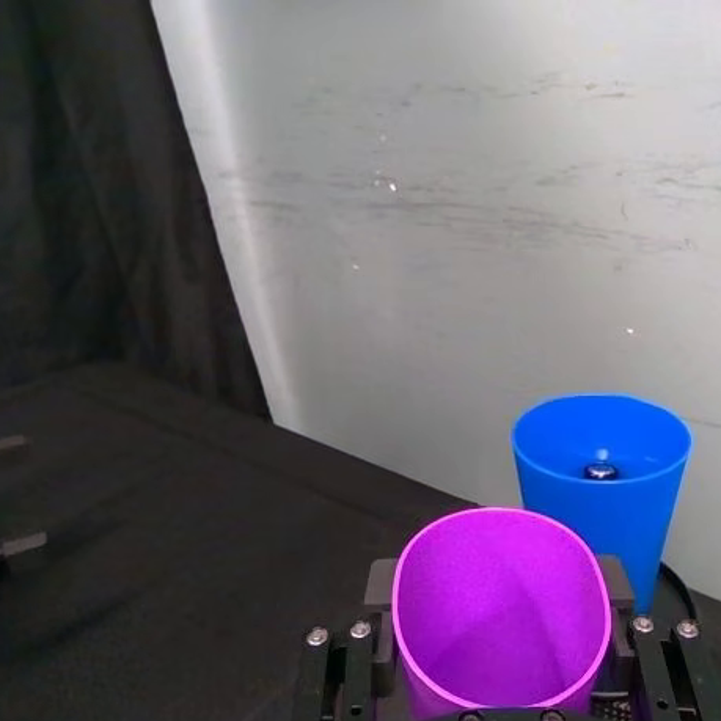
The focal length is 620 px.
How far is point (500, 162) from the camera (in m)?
0.680
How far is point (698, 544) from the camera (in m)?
0.723
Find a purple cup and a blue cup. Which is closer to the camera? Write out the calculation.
Purple cup: at (500, 588), depth ≈ 16.8 cm
Blue cup: at (569, 439), depth ≈ 24.9 cm
Depths: 16.8 < 24.9
Closer: purple cup
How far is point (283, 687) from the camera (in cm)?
33.8
